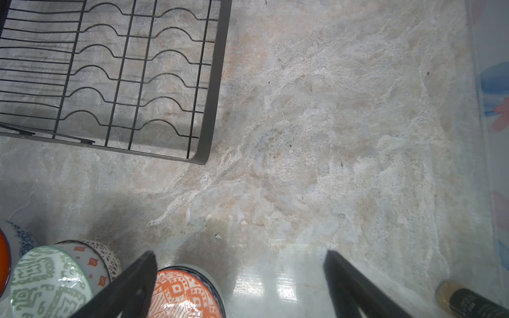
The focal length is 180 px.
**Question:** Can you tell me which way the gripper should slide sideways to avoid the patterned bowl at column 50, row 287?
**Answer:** right

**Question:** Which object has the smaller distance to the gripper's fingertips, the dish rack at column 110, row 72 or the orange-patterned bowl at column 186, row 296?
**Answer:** the orange-patterned bowl

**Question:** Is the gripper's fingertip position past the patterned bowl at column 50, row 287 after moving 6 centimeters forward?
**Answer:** no

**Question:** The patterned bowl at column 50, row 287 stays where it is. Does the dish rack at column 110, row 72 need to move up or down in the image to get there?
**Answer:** down

